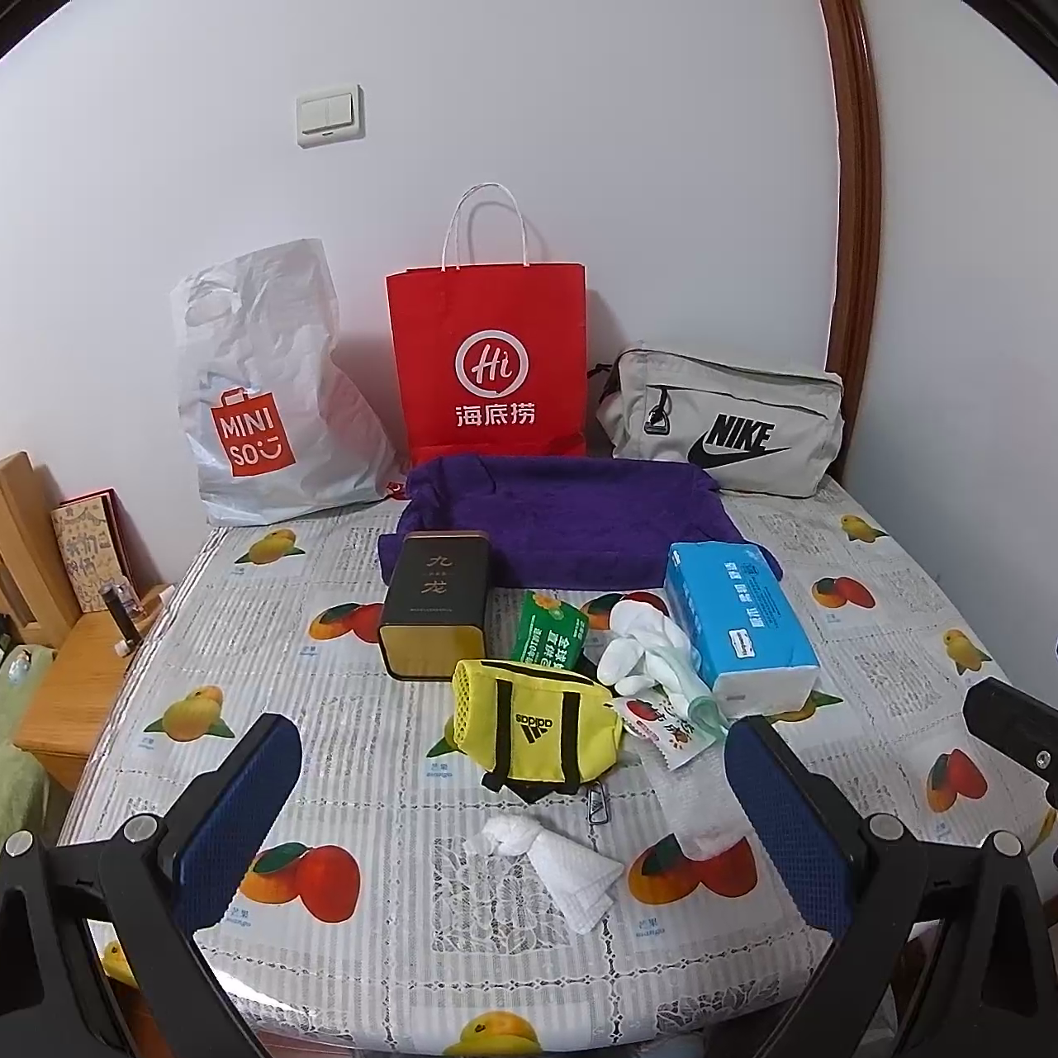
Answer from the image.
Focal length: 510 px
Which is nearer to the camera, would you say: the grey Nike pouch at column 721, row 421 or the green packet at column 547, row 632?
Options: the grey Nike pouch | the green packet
the green packet
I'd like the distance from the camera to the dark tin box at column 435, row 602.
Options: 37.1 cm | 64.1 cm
37.1 cm
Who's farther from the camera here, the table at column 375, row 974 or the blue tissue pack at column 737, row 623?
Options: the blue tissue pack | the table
the blue tissue pack
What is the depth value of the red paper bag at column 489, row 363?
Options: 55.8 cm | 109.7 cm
55.8 cm
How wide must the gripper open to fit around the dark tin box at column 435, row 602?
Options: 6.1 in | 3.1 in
3.1 in
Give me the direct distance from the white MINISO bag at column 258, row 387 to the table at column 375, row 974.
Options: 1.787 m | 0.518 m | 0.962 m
0.518 m
